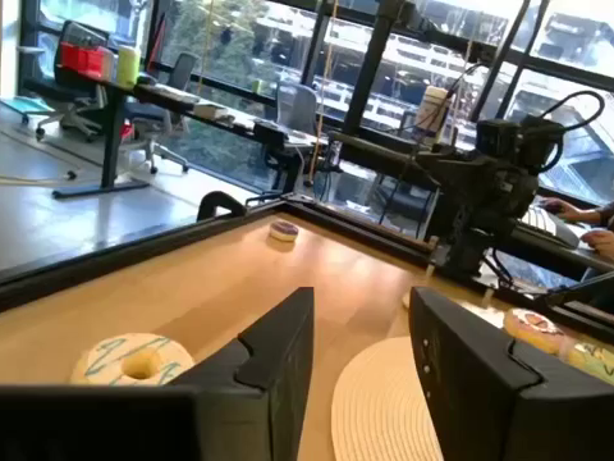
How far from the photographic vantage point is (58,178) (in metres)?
3.177

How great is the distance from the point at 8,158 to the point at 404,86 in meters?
3.059

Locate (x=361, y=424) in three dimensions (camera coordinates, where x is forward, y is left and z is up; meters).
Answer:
(0.340, -0.046, -0.161)

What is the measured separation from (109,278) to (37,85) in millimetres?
5382

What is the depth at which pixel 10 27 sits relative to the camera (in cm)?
457.4

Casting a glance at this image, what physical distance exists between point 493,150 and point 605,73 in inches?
118.55

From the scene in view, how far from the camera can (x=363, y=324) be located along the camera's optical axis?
50.6 cm

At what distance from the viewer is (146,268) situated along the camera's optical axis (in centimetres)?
48.6

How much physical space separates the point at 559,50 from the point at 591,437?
3.572 m

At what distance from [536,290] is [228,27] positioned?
394.3cm

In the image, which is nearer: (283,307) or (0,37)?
(283,307)

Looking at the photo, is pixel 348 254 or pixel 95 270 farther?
pixel 348 254

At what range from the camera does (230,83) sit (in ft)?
13.246

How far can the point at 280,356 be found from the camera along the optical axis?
68mm

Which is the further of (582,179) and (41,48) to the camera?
(41,48)

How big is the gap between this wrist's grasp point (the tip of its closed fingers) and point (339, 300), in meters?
0.447

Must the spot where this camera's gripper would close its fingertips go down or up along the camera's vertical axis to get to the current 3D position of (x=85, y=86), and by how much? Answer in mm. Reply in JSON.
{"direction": "up", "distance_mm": 1022}

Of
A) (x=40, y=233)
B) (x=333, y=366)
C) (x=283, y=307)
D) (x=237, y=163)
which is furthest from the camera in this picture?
(x=237, y=163)

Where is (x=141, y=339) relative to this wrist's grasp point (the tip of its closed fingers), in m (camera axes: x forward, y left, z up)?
(0.218, 0.144, -0.065)

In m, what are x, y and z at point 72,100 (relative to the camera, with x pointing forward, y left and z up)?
(4.601, 2.543, 1.409)

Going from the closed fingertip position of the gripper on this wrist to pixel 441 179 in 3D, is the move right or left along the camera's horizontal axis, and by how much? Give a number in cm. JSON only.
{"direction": "right", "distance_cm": 17.6}

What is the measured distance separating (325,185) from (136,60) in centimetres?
137.5

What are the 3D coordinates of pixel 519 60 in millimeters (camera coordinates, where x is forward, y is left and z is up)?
(2953, -1564, 1245)

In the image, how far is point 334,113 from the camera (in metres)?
3.570

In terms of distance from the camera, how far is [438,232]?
3.295ft

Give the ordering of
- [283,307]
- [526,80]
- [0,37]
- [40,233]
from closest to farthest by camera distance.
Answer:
1. [283,307]
2. [40,233]
3. [526,80]
4. [0,37]

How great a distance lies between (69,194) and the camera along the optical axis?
116.97 inches
